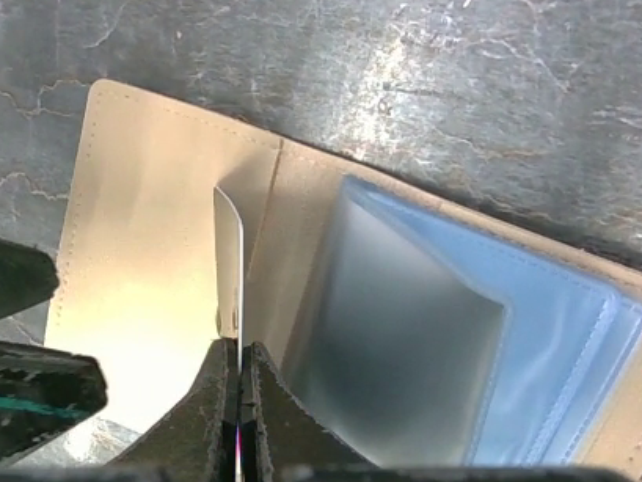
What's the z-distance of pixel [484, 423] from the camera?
around 15 cm
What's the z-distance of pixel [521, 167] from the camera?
around 14 cm
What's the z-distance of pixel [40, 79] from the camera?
around 18 cm
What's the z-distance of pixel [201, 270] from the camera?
around 17 cm
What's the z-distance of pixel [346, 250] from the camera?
around 16 cm
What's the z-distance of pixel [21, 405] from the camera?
around 11 cm
